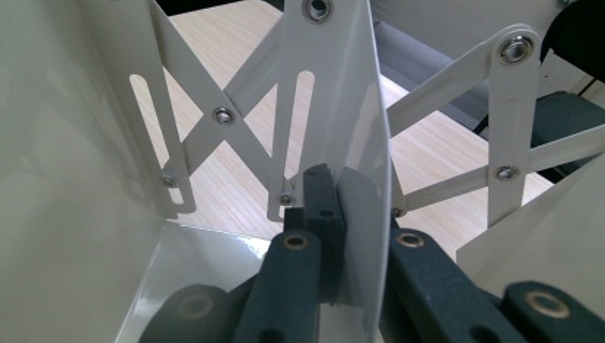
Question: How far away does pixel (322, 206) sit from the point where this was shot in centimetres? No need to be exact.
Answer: About 8 centimetres

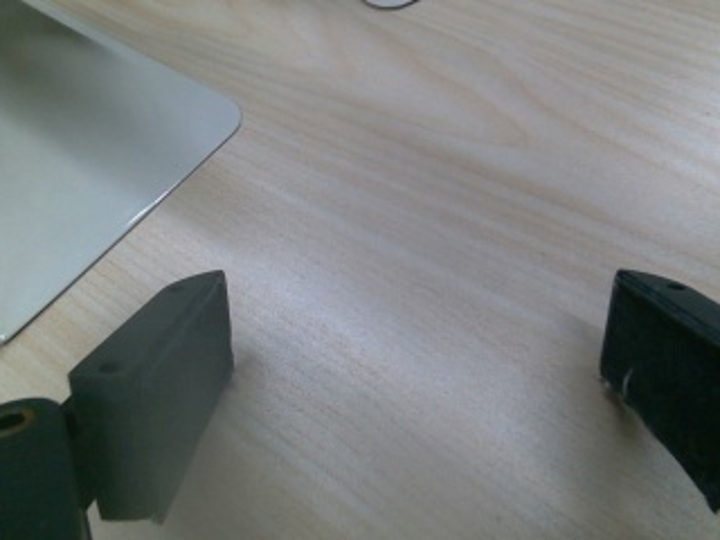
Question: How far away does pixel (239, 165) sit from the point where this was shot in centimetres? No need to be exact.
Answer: About 13 centimetres

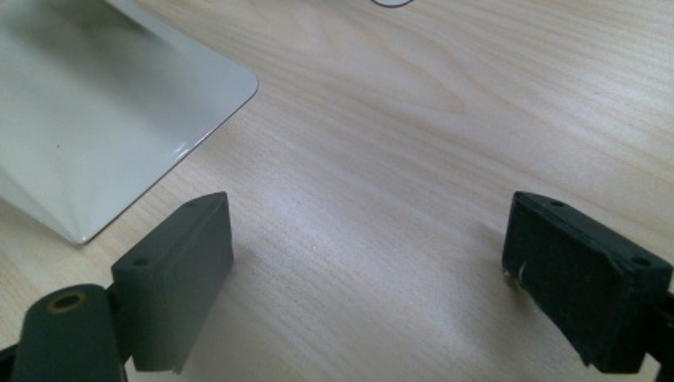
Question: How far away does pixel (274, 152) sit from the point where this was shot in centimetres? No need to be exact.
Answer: About 12 centimetres

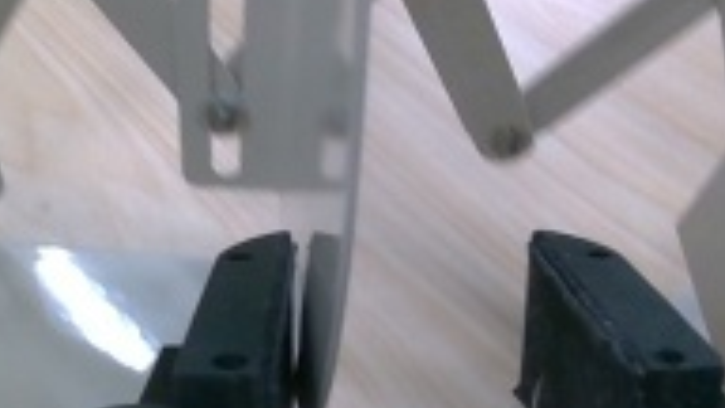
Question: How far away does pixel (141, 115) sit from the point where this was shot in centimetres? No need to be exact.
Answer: About 24 centimetres

